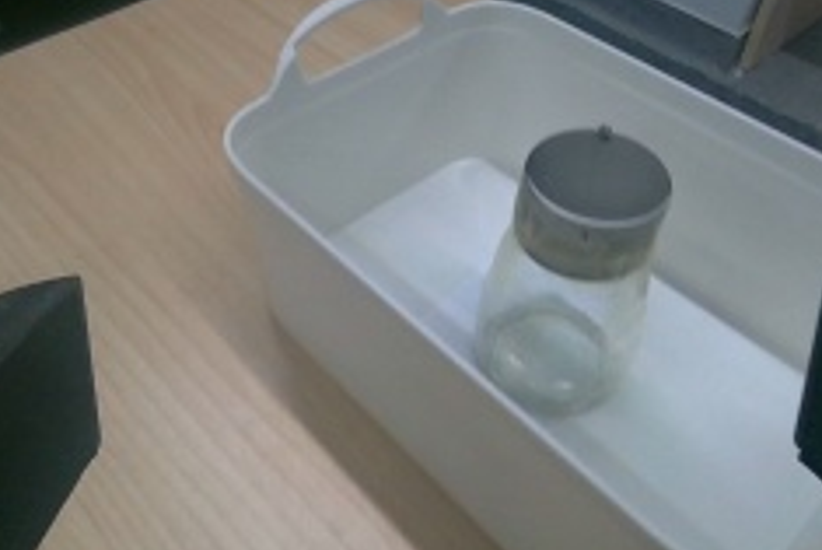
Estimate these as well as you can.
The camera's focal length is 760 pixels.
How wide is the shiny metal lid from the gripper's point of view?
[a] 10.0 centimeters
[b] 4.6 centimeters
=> b
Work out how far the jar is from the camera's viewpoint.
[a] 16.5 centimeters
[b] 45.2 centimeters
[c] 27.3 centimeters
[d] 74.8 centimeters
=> c
